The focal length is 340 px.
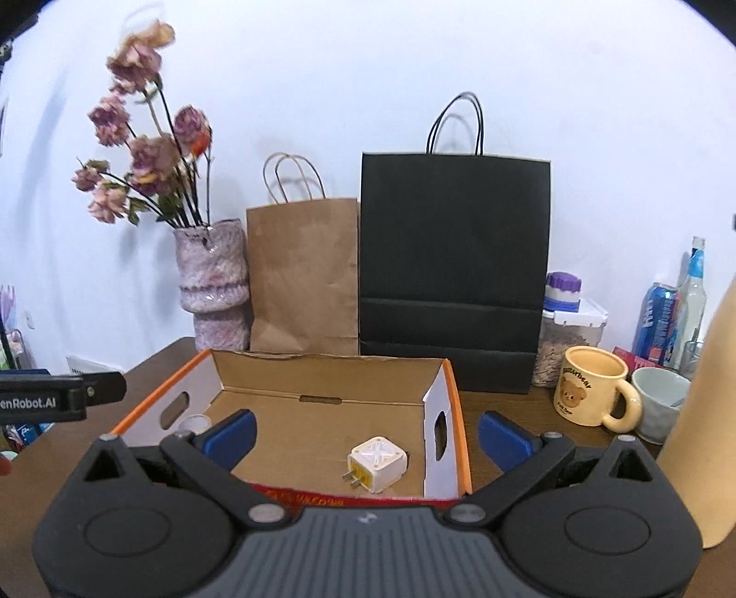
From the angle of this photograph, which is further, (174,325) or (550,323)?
(174,325)

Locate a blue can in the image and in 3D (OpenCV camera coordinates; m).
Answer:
[656,322], at (0.493, -0.017, 0.436)

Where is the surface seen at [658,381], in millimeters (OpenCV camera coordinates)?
(414, 71, 357)

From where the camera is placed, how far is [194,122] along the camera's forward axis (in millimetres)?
353

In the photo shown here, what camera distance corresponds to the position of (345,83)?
459mm

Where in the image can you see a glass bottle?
[692, 299]

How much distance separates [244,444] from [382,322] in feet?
1.219

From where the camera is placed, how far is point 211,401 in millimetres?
439

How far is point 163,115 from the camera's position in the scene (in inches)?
20.84

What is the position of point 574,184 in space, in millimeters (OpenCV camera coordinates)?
(330, -238, 443)

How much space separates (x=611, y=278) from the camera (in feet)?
1.574

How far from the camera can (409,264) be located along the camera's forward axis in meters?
0.443

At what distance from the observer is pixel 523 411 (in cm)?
41.7

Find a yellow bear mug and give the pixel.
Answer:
(591, 391)

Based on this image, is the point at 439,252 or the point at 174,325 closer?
the point at 439,252

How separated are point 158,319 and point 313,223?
50.8 centimetres

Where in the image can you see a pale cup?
(658, 400)

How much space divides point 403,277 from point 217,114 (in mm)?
491

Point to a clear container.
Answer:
(571, 336)

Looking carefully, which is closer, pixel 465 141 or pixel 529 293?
pixel 529 293

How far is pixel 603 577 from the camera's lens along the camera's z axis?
0.033 meters

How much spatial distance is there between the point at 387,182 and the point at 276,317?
29.3cm
